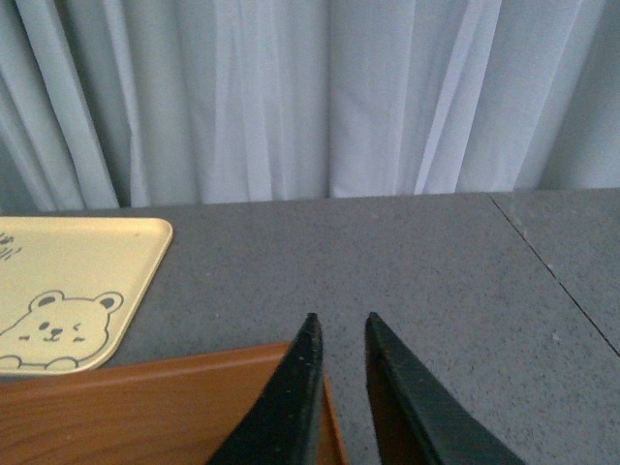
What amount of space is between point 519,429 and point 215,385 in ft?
0.777

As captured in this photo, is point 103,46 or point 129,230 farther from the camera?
point 129,230

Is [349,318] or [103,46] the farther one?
[103,46]

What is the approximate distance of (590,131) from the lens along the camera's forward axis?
536mm

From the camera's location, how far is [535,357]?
1.102ft

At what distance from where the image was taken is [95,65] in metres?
0.448

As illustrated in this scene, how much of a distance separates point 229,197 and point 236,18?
0.762ft

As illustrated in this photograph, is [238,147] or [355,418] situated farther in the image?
[238,147]

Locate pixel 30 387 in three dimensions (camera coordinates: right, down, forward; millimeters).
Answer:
(-228, 123, 311)

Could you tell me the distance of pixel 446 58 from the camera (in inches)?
16.79

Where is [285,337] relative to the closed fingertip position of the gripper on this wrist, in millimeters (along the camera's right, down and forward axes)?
(-31, 71, 258)

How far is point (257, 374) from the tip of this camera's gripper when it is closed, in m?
0.245

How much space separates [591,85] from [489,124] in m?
0.157

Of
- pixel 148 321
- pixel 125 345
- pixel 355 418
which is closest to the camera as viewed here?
pixel 355 418

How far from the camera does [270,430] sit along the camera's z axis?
0.202 ft

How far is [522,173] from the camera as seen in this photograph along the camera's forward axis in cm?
57.4

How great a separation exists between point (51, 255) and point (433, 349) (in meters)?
0.444

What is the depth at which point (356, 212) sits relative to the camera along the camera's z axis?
0.532 m

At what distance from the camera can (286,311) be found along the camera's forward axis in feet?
1.263

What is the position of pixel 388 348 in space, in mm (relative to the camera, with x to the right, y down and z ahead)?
(17, 24, 82)

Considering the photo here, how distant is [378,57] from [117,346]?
39.3 cm

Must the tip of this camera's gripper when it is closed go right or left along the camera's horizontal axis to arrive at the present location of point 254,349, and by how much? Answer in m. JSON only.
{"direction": "left", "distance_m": 0.056}

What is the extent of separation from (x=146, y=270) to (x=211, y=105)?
0.207m

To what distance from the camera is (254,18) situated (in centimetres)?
40.5

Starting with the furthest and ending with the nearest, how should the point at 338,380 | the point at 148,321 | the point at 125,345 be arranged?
the point at 148,321
the point at 125,345
the point at 338,380

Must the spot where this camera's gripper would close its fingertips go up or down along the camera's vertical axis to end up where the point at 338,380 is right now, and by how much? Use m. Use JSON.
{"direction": "down", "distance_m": 0.097}

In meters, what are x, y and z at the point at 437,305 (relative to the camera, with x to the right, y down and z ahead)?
(0.128, 0.069, 0.389)
